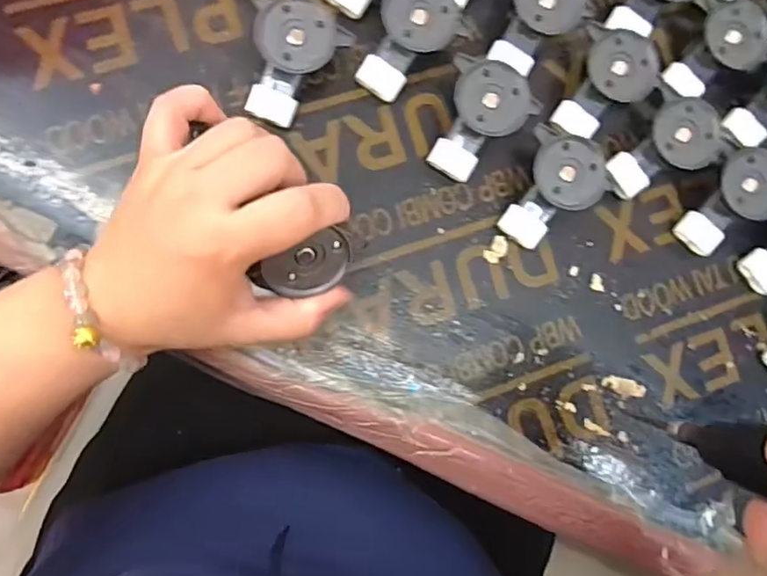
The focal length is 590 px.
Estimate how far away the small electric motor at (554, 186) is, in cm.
35.4
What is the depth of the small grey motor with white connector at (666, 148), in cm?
36.6
